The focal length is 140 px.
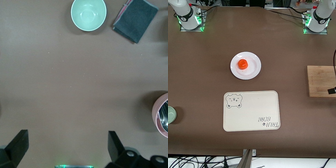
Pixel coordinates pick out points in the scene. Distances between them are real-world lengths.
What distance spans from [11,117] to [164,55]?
70.9 cm

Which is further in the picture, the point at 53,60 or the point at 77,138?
the point at 77,138

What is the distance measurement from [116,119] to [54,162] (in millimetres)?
377

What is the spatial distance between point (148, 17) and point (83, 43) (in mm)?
258

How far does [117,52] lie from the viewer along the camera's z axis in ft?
1.794

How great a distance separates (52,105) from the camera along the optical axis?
59.1 cm

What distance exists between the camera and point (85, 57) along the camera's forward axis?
21.56 inches

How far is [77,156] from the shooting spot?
2.161 ft

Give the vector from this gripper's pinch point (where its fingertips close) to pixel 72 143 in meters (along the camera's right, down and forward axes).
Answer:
(-0.036, 0.220, 0.476)

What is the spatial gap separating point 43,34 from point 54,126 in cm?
39.9

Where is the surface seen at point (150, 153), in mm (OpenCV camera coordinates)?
(322, 338, 665)

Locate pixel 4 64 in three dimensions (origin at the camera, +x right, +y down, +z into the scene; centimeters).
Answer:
(-32.8, -8.2, 54.2)

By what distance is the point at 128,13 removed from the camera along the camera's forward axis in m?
0.498

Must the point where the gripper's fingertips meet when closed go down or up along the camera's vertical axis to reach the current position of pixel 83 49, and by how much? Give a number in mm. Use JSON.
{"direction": "up", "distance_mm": 197}

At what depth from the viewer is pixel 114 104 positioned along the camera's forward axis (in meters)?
0.599

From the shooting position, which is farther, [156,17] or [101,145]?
[101,145]

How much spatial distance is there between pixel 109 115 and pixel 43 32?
1.469 feet

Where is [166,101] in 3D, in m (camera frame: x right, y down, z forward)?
(0.302, 0.062, 0.506)

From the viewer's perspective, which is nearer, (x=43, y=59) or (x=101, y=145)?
(x=43, y=59)

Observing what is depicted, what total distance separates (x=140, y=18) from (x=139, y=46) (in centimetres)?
10.1

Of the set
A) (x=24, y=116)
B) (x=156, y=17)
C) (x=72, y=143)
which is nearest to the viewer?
(x=156, y=17)

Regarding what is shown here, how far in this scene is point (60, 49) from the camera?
21.11 inches

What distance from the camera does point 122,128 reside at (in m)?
0.629

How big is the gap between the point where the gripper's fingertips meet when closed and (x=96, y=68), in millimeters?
421

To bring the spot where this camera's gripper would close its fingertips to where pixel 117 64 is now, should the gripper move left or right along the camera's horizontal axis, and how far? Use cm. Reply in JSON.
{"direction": "right", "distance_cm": 15.5}

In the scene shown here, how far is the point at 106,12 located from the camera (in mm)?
510

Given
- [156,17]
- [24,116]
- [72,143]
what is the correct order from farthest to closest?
[72,143], [24,116], [156,17]
